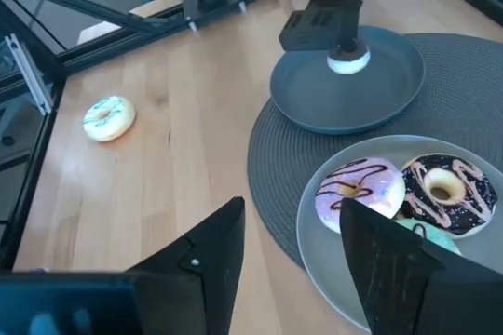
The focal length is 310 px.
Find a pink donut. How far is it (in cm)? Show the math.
Position in the image: (360, 190)
Opposite edges: (314, 205), (404, 180)
Size in the image = sqrt((404 - 314)^2 + (205 - 180)^2) = 93 px
Real size: about 8.3 cm
Depth = focal length * real size / size in the image = 310 * 8.3 / 93 = 27.7 cm
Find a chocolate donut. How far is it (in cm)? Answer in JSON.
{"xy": [449, 190], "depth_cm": 27.2}
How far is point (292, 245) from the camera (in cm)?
30.9
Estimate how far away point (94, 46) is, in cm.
65.0
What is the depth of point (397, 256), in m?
0.070
